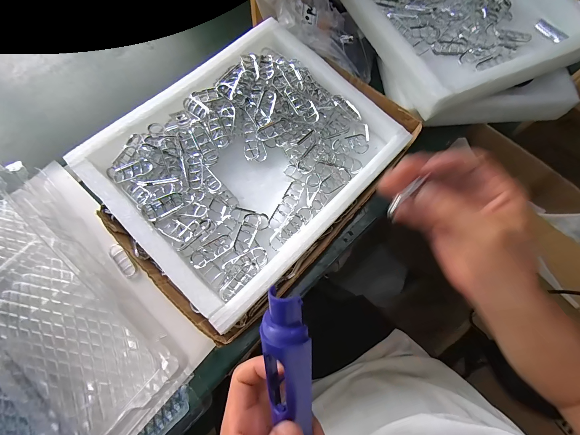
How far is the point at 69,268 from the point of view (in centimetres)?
29.4

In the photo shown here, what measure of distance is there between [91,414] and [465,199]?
16.00 inches

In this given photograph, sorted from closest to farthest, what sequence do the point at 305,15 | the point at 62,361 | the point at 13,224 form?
the point at 62,361 → the point at 13,224 → the point at 305,15

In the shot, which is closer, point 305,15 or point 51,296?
point 51,296

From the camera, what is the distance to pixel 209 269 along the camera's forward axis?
30.3 cm

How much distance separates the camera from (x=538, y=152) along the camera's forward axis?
124.6 cm

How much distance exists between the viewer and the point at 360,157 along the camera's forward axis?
369 mm

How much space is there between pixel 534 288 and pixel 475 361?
15.49 inches

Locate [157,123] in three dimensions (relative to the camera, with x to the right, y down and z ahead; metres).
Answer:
(-0.176, -0.125, 0.350)

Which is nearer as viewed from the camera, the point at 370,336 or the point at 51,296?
the point at 51,296

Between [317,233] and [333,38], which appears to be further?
[333,38]

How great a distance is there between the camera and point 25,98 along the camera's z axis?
449 millimetres

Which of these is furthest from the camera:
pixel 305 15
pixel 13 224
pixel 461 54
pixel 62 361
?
pixel 305 15

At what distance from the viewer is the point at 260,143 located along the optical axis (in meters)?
0.362

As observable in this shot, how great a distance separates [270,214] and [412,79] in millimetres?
283

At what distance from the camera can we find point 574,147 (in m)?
1.137

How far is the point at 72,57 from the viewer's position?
0.467 metres

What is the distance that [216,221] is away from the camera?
31.8 cm

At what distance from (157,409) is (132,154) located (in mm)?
309

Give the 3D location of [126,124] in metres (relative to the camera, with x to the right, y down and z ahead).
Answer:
(-0.204, -0.116, 0.330)

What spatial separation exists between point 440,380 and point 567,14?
0.587 metres

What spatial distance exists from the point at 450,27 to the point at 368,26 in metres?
0.126

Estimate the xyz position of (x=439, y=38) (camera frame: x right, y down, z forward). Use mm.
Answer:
(229, -275, 406)
